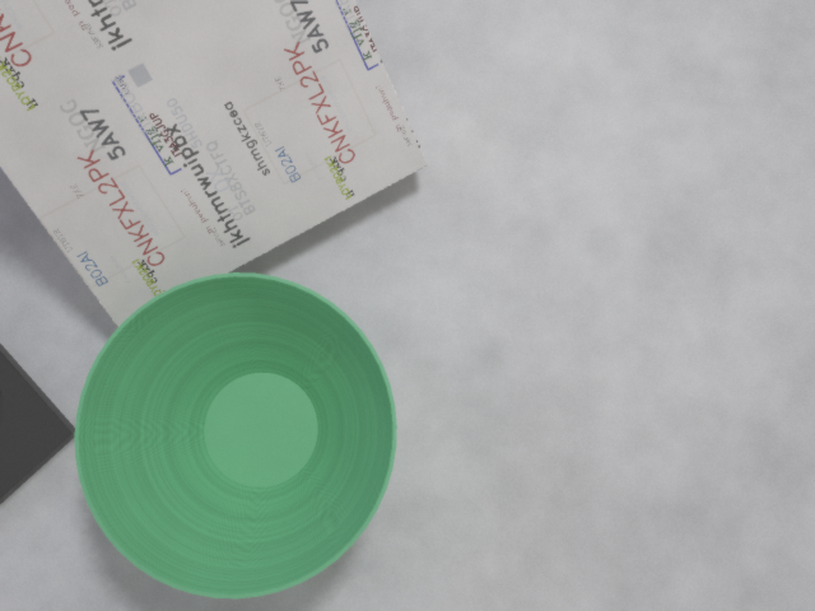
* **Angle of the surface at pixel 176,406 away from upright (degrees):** 37
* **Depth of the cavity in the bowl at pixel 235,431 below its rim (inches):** 2
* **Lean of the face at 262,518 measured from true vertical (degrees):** 36
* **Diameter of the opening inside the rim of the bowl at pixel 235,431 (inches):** 5
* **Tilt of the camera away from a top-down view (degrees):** 8
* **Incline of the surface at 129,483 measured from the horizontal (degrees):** 59
